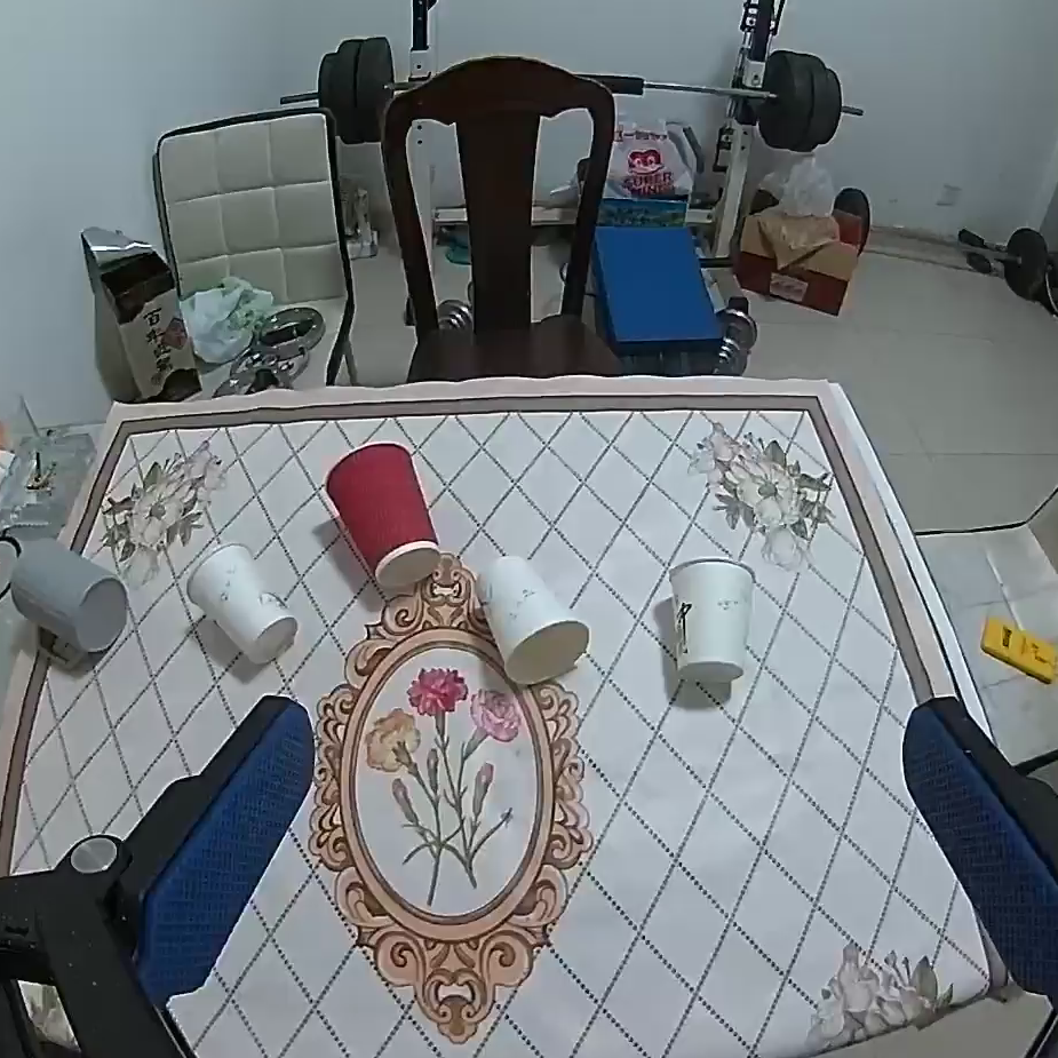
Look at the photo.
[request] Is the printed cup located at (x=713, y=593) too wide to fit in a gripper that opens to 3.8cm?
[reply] yes
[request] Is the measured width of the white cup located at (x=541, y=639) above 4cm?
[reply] yes
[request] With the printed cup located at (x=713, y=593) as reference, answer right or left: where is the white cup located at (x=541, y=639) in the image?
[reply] left
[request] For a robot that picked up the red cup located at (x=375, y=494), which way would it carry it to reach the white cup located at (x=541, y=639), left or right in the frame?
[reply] right
